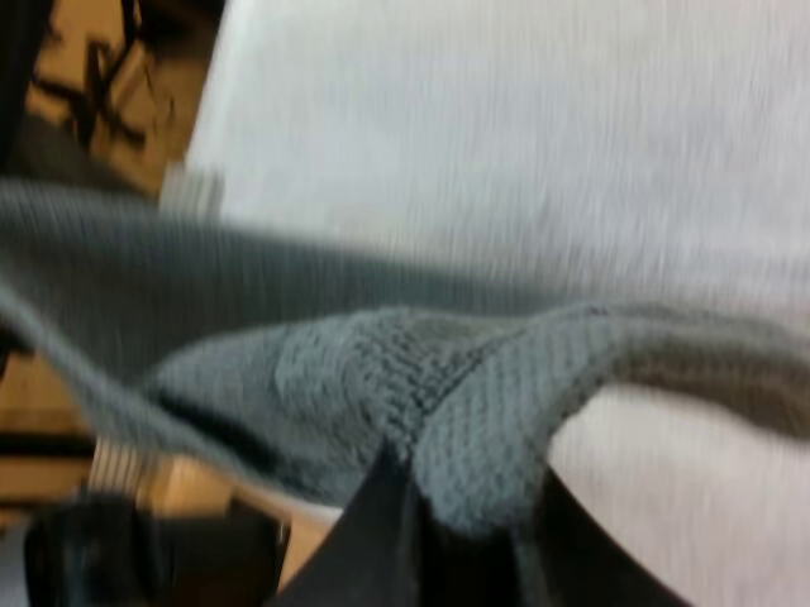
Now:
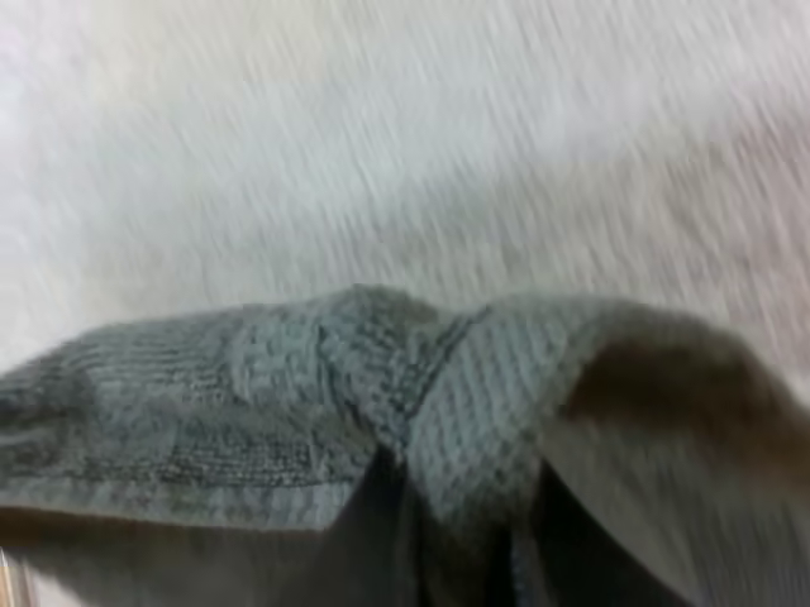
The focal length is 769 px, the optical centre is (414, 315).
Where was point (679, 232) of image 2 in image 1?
out of view
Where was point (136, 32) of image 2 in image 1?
out of view
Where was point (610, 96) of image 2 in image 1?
out of view
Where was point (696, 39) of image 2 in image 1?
out of view
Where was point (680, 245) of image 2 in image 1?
out of view
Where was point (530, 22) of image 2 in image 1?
out of view
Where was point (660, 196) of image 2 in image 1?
out of view
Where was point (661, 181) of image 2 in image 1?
out of view
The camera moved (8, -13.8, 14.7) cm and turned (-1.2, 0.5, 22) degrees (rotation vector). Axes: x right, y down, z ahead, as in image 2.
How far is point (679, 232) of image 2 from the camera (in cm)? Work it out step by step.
Match in image 1: out of view, so can't triangulate
Depth by eye ≈ 19.6 cm
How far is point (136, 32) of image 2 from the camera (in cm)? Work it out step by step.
Match in image 1: out of view, so can't triangulate
Depth by eye ≈ 36.2 cm
